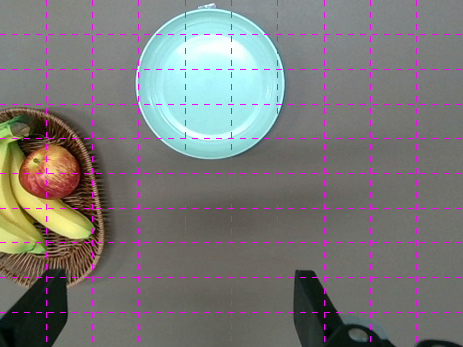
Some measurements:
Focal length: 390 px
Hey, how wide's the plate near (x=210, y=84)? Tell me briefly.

From the image, the width of the plate near (x=210, y=84) is estimated at 19.9 centimeters.

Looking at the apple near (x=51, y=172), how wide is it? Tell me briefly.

The width of the apple near (x=51, y=172) is 7.6 centimeters.

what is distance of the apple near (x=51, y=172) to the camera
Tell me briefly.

From where the picture was taken, the apple near (x=51, y=172) is about 50.6 centimeters away.

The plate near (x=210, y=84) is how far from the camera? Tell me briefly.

The distance from the camera to the plate near (x=210, y=84) is 52.9 centimeters.

